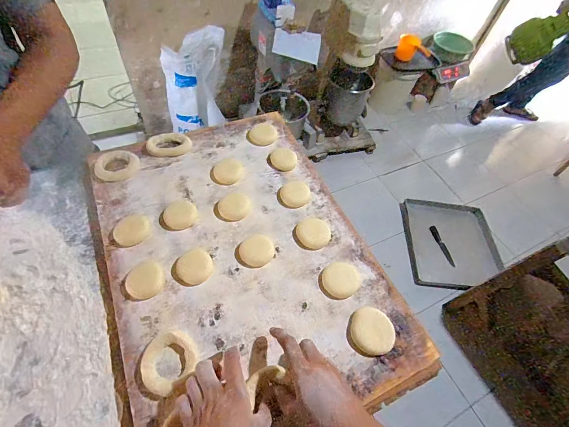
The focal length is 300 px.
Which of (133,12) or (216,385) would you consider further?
(133,12)

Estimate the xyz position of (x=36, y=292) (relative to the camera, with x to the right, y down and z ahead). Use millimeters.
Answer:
(-390, 125, 478)

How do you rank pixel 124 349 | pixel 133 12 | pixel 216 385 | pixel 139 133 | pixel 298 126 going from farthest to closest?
pixel 139 133, pixel 298 126, pixel 133 12, pixel 124 349, pixel 216 385

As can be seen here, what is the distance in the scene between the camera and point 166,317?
462 millimetres

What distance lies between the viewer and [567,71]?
166.8 centimetres

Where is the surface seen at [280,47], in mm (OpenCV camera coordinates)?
(-18, -766, 1405)

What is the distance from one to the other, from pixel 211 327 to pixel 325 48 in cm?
172.7

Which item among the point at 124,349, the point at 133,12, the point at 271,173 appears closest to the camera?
the point at 124,349

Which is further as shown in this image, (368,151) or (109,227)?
(368,151)

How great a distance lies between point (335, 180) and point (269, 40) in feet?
3.017

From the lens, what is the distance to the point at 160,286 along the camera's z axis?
19.11 inches

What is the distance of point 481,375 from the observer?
140.7cm

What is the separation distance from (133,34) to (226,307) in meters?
1.566

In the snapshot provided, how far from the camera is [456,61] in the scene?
215.4 centimetres

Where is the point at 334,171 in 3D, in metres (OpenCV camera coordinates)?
(0.332, -0.281, 2.018)

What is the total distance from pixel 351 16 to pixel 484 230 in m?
1.412

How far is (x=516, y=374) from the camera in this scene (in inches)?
51.18

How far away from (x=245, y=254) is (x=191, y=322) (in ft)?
0.447

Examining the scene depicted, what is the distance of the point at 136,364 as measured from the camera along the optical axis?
1.374 feet

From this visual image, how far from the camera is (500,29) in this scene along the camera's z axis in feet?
7.143

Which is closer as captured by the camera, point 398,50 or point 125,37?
point 125,37

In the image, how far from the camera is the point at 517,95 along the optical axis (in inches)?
85.87

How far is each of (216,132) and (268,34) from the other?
3.165 ft
